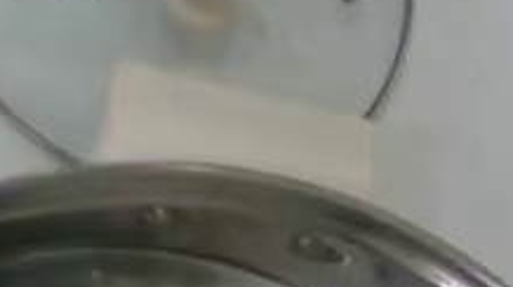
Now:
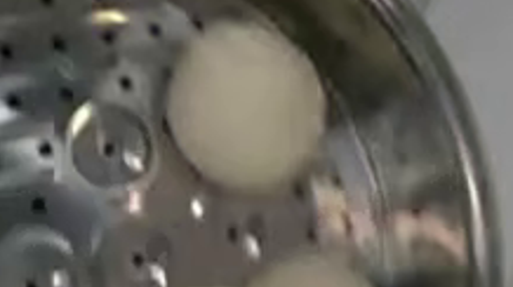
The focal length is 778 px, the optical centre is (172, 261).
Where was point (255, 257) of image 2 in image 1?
out of view
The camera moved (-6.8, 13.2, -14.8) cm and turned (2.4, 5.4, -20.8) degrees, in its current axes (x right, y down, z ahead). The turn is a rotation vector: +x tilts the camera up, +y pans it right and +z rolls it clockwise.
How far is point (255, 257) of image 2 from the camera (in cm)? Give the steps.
Match in image 1: out of view, so can't triangulate
Depth ≈ 38.0 cm
